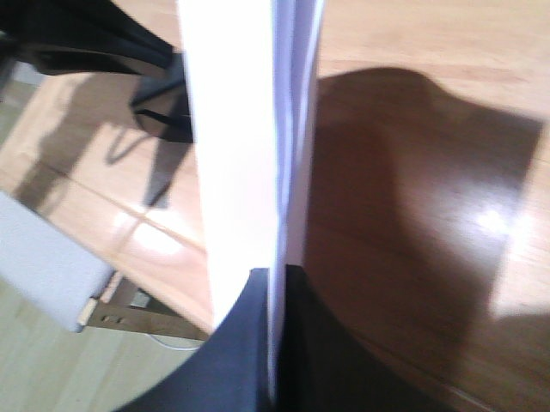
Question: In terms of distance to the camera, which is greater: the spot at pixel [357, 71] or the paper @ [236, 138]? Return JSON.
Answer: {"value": "spot at pixel [357, 71]"}

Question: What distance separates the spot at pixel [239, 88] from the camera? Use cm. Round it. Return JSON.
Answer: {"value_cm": 12}

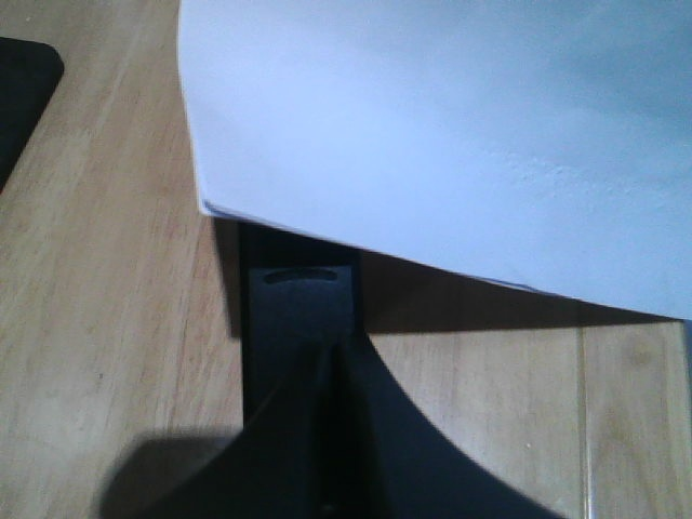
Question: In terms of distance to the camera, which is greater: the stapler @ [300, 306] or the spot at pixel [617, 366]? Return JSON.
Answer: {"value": "spot at pixel [617, 366]"}

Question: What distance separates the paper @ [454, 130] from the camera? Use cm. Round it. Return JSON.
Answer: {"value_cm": 21}

